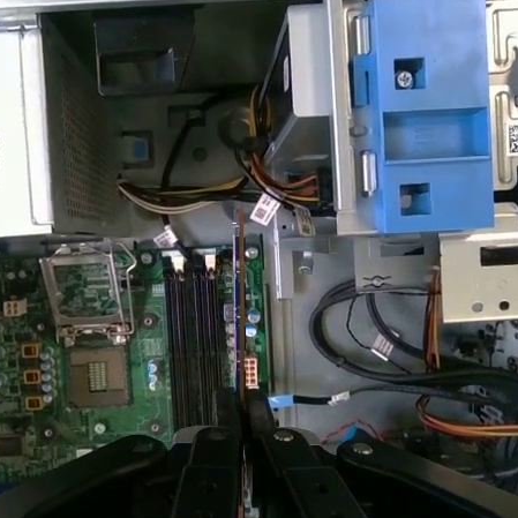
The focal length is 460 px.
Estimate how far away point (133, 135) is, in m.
0.32
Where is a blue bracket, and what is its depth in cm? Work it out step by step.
Location: (420, 82)
Edges: (360, 115), (488, 110)
Apparent size = √((488 − 360)² + (115 − 110)²) = 128 px
Real size ≈ 4.3 cm
Distance from the camera = focal length × real size ÷ apparent size = 460 × 4.3 ÷ 128 = 15.5 cm
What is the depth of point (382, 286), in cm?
27.1
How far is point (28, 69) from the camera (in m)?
0.17
